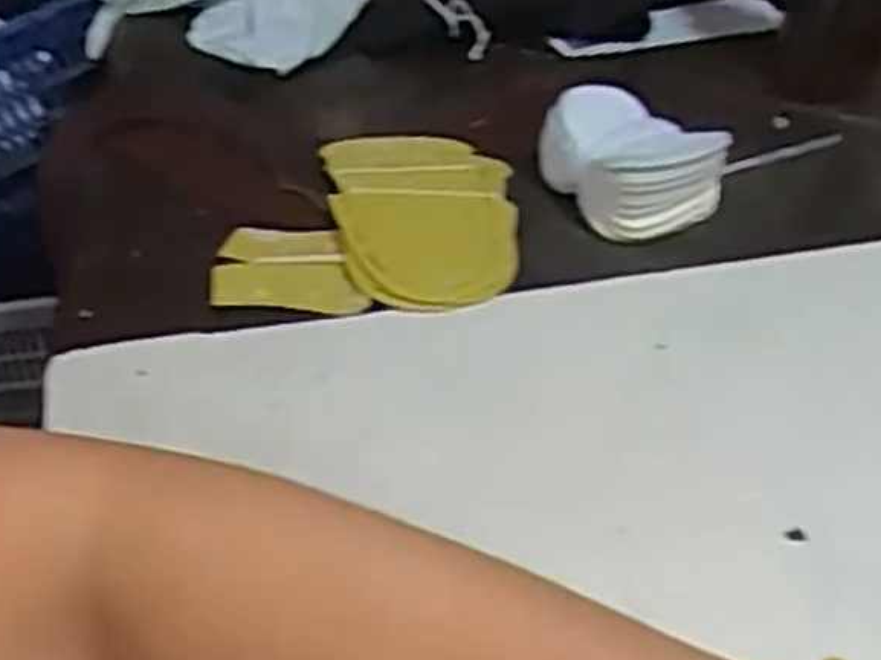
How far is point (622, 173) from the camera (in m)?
0.618
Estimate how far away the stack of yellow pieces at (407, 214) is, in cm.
60.9
